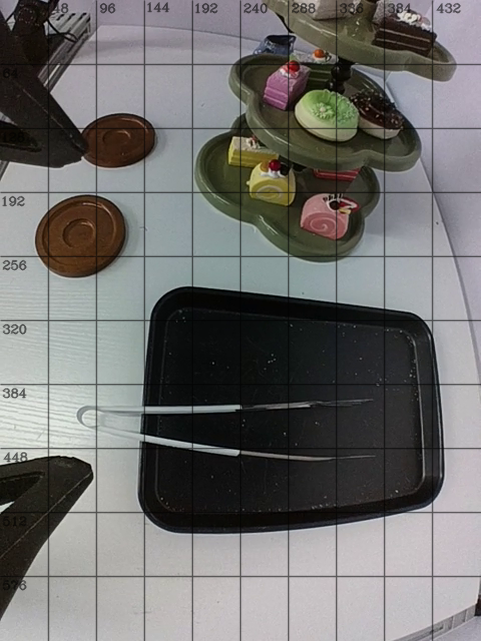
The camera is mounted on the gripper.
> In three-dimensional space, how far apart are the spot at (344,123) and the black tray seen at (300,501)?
38.8 cm.
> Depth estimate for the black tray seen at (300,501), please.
31.8 cm.
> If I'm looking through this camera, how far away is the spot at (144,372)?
33.4 cm.
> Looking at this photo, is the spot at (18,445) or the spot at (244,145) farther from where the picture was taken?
The spot at (244,145).
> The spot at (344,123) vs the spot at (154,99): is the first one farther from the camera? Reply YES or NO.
NO.
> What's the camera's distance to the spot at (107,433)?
29.3 cm.
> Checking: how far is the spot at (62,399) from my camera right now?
30.5 cm.
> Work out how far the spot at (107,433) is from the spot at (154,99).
49.9 cm.
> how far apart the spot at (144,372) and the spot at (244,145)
31.4 cm.
